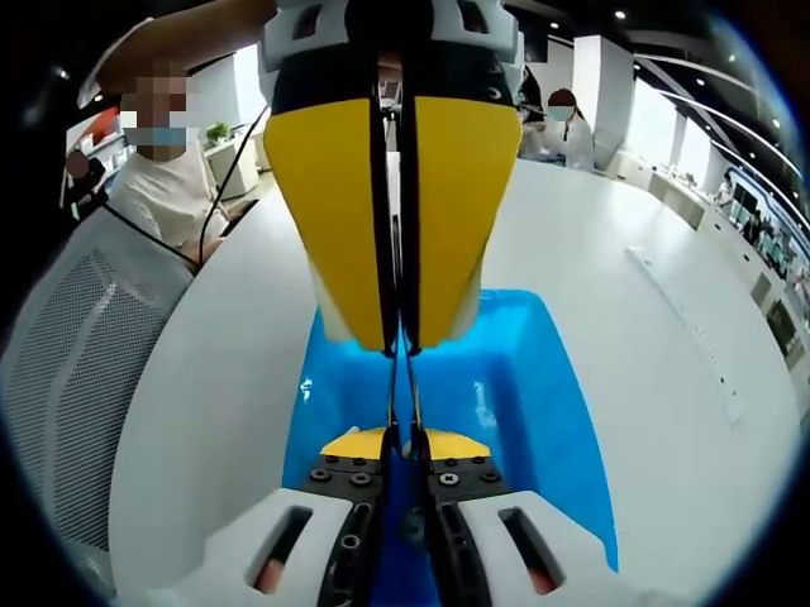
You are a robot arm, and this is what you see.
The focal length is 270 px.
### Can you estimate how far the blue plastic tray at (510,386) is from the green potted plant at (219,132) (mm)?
3905mm

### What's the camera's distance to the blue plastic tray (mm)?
150mm

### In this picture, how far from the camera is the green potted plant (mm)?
2169mm

